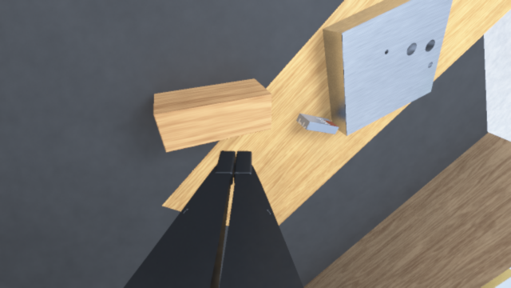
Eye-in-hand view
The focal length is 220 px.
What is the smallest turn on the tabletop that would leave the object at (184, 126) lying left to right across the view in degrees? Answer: about 2 degrees
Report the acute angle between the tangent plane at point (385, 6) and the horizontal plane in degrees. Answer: about 90 degrees
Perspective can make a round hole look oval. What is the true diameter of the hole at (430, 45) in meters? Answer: about 0.015 m
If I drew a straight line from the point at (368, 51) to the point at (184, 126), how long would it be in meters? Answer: about 0.225 m
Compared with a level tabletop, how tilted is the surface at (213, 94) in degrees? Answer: about 90 degrees
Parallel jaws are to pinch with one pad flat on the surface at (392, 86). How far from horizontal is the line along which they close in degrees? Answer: about 90 degrees
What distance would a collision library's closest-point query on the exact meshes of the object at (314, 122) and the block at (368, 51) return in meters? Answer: about 0.007 m
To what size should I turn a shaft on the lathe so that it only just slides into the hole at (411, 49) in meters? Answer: about 0.015 m
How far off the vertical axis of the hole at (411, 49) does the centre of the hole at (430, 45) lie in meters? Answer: about 0.032 m
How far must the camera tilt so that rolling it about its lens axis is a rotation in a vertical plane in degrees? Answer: about 50 degrees
